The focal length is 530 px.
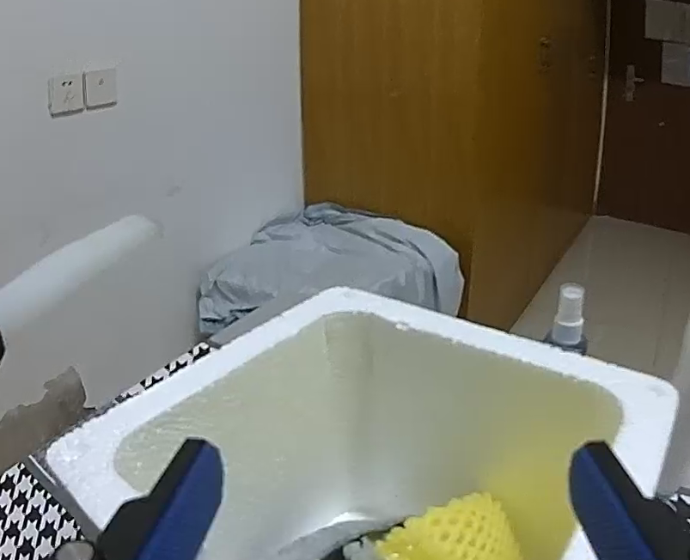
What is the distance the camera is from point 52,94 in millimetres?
945

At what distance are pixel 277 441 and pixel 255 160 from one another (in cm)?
136.2

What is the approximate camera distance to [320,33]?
1.50 m

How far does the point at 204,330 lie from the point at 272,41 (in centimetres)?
85.5

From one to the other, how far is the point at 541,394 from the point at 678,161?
372.9 centimetres

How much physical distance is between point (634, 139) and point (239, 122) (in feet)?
9.78

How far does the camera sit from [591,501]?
0.09 m

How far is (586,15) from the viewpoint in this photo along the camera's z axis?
7.818ft

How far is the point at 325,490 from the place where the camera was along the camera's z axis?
11.24 inches

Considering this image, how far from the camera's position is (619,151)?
3.31m

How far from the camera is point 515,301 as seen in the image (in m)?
2.03

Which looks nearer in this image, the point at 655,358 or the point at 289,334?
the point at 289,334

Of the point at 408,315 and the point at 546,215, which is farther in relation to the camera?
the point at 546,215

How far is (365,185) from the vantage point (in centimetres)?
160.6

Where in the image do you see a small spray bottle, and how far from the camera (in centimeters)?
(568, 313), 35.2 centimeters

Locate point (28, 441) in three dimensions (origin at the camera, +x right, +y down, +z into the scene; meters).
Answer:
(-0.713, 0.344, 0.981)

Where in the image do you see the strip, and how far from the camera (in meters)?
[76, 262], 0.163 meters

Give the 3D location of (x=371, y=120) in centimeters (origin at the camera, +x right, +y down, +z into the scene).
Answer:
(7.3, -47.1, 151.0)
